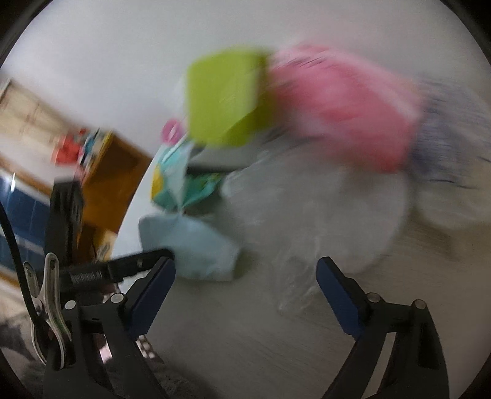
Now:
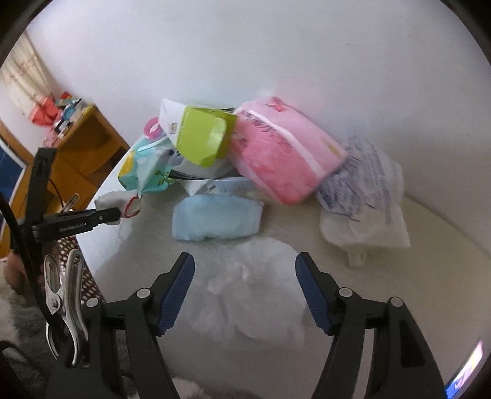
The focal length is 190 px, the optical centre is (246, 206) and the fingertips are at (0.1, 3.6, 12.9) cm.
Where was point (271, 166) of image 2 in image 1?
[347, 108]
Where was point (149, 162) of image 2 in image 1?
[179, 168]
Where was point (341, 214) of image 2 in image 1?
[443, 182]
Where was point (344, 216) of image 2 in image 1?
[448, 184]
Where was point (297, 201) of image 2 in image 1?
[399, 163]
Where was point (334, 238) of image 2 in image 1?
[443, 219]
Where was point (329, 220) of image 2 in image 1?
[427, 193]
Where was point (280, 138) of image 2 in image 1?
[343, 69]
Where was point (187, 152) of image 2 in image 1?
[205, 130]
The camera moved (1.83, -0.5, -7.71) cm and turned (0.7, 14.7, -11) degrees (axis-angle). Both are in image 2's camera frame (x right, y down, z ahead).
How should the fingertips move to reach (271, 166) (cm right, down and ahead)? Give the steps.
In image 1: (347, 108)
Lens distortion: too large to triangulate
Estimated depth ≈ 17.5 cm
Right of the camera ≈ 2.4 cm
Down from the camera ≈ -3.8 cm
Offset = (right, down, depth) - fingertips = (2.4, -3.8, 17.5) - (0.1, 3.6, 12.9) = (2.3, -7.4, 4.6) cm
Is that point where the fingertips would close? no
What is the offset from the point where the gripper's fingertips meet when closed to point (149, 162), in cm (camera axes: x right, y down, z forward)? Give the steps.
In image 1: (179, 168)
Lens distortion: too large to triangulate
Estimated depth ≈ 26.5 cm
Right of the camera ≈ -15.2 cm
Down from the camera ≈ -7.0 cm
Offset = (right, down, depth) - fingertips = (-15.2, -7.0, 26.5) - (0.1, 3.6, 12.9) = (-15.3, -10.6, 13.6) cm
Is that point where the fingertips would close? no
